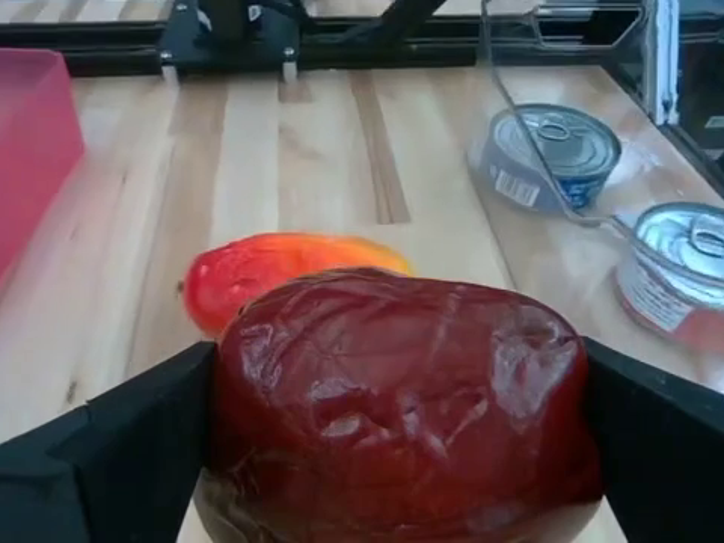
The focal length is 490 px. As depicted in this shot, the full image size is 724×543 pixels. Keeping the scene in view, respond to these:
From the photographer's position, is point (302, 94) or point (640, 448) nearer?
point (640, 448)

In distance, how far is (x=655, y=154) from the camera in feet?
1.286

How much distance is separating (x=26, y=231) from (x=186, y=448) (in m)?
0.283

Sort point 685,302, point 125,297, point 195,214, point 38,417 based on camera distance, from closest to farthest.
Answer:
point 38,417 → point 685,302 → point 125,297 → point 195,214

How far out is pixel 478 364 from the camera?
0.275 feet

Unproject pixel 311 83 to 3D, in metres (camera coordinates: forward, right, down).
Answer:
(0.444, -0.046, -0.171)

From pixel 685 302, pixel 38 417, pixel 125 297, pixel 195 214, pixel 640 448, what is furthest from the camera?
pixel 195 214

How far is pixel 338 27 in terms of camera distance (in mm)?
476

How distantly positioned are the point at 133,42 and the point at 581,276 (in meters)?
0.438

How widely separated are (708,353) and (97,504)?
0.984 ft

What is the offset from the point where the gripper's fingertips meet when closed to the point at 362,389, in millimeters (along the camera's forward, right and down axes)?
(-29, -7, -1)

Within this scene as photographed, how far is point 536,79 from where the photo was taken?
0.465 metres

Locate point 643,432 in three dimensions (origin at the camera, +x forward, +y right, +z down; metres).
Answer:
(0.080, 0.046, 0.026)

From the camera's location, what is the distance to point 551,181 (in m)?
0.317

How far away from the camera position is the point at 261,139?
384 millimetres

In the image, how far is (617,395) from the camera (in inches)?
3.38

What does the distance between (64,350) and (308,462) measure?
0.744ft

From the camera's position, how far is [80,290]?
277 millimetres

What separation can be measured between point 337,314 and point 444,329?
0.065 ft

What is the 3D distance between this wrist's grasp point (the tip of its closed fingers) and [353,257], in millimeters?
148

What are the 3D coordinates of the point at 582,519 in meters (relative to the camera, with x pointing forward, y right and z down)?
(0.088, 0.040, 0.045)

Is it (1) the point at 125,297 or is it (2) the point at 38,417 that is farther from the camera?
(1) the point at 125,297

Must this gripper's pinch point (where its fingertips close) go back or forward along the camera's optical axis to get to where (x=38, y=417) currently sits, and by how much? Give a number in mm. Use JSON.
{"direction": "forward", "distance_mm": 116}

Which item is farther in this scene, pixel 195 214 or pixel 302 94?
pixel 302 94

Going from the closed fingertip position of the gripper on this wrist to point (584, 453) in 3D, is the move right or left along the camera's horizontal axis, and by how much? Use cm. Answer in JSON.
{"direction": "right", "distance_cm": 3.3}

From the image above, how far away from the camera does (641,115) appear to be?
0.430m

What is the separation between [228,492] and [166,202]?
0.920ft
